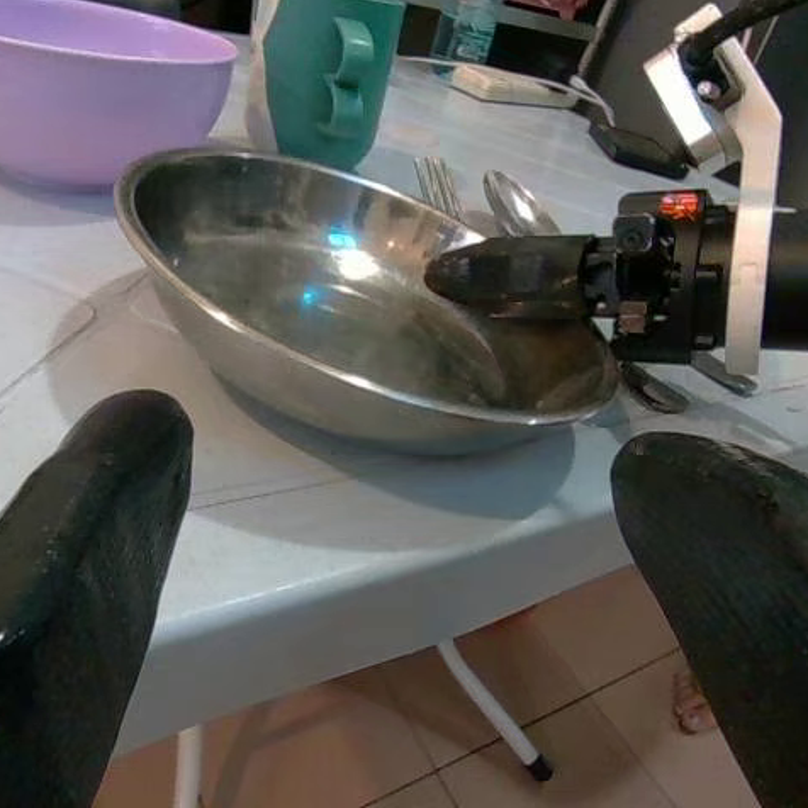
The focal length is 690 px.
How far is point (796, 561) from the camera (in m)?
0.065
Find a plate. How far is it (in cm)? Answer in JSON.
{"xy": [326, 299], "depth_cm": 26.2}
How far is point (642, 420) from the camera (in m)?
0.238
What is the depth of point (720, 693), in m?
0.078
